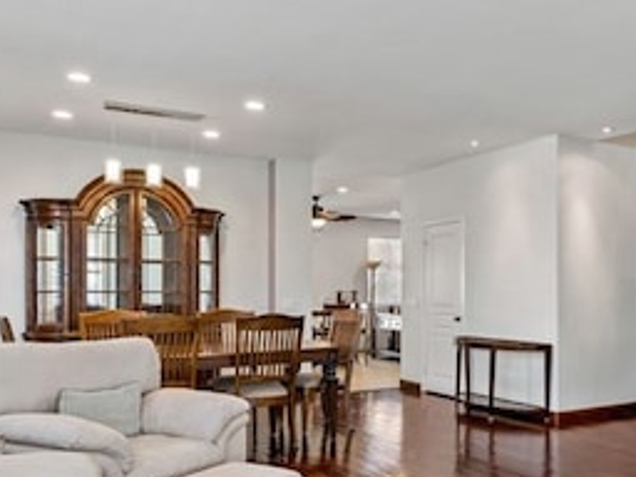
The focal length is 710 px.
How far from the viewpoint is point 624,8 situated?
133 inches

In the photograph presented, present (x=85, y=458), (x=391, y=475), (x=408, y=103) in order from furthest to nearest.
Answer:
1. (x=408, y=103)
2. (x=391, y=475)
3. (x=85, y=458)

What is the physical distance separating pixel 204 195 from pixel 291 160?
948 millimetres

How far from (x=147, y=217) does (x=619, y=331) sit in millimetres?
4525

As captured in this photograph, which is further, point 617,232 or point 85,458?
point 617,232

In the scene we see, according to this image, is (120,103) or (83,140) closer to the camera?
(120,103)

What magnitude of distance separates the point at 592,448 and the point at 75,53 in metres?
4.38

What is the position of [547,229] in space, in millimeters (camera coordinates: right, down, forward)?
(2091, -78, 6130)

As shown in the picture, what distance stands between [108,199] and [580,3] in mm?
4652

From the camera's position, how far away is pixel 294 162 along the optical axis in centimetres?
761

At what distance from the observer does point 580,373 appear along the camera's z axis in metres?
6.03

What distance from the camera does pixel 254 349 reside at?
16.0ft

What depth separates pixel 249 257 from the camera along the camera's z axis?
7565 millimetres

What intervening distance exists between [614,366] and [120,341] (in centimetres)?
451

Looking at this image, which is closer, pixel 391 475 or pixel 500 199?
pixel 391 475

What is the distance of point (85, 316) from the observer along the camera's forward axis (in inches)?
194

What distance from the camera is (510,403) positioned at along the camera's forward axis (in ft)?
21.1

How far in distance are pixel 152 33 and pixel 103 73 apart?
0.91 meters

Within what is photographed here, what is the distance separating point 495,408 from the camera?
6286mm

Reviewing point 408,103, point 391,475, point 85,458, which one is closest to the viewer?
point 85,458

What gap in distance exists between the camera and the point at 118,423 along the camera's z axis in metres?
3.55

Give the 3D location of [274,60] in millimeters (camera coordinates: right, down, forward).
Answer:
(-224, -1063, 4465)

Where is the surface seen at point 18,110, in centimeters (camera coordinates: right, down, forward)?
(-224, -97, 604)
